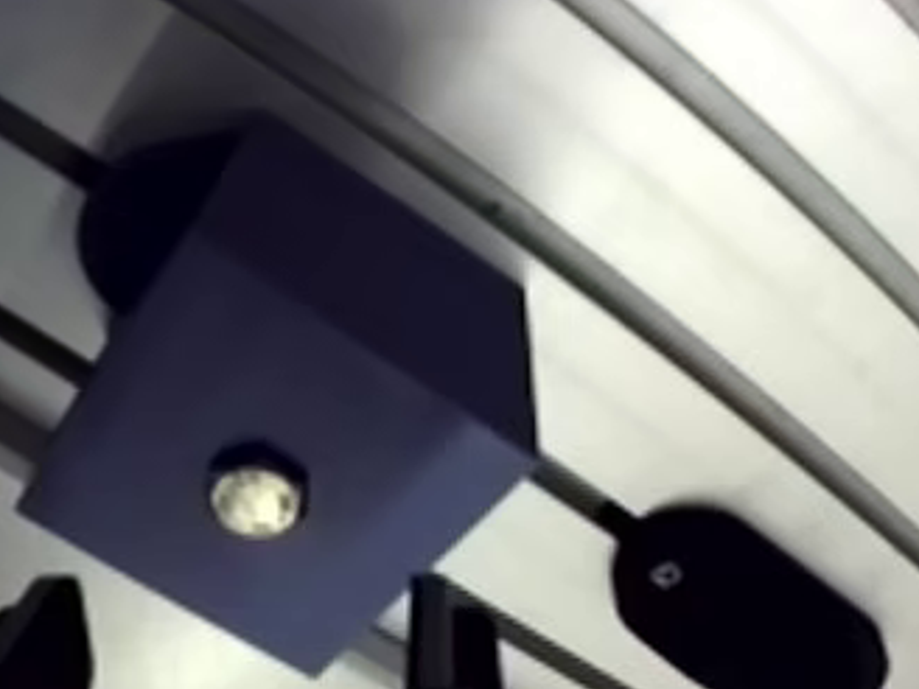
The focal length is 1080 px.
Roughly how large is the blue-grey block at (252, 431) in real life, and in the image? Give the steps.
Physical size ≈ 9.7 cm
Edges: (160, 590), (390, 196)
Size in pixels = √((390 - 160)² + (590 - 196)²) = 456 px
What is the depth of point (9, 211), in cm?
23.8
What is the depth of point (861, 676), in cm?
29.9
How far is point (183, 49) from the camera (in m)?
0.214
